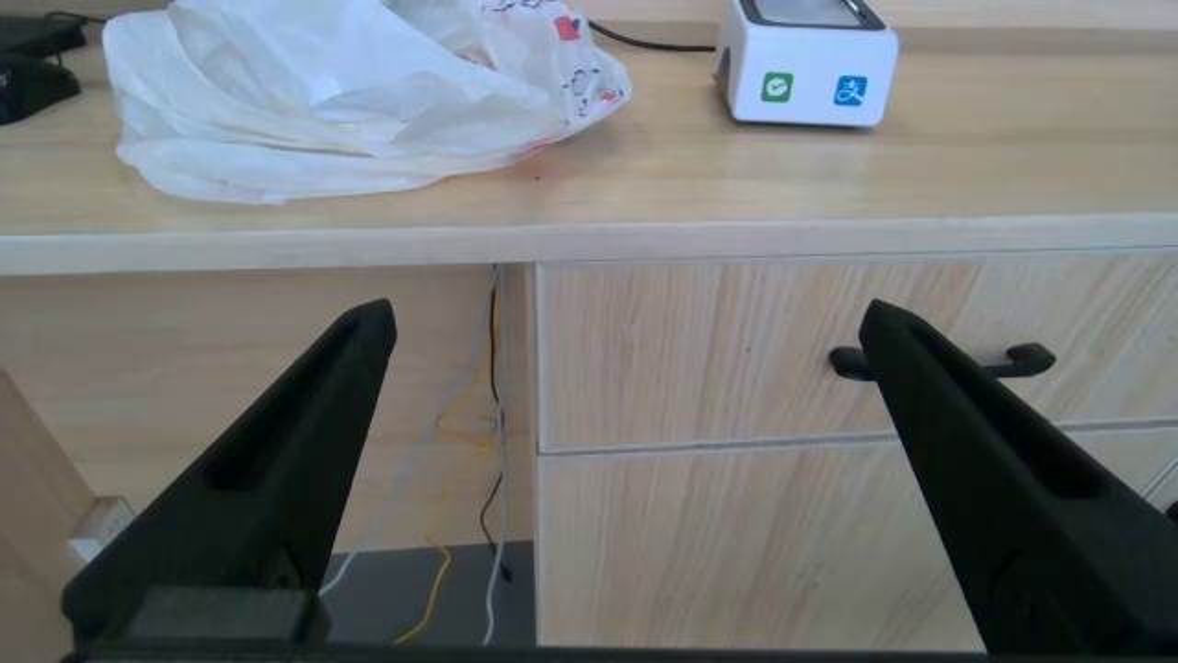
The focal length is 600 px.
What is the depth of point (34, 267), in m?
0.28
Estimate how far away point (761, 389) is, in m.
0.37
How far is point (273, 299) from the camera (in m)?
0.83
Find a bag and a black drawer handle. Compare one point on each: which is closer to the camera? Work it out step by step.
Bag: pixel (324, 98), depth: about 30.0 cm
Black drawer handle: pixel (1033, 360), depth: about 35.1 cm
Comparison: 30.0 < 35.1
Answer: bag
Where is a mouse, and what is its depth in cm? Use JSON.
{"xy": [39, 81], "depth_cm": 39.1}
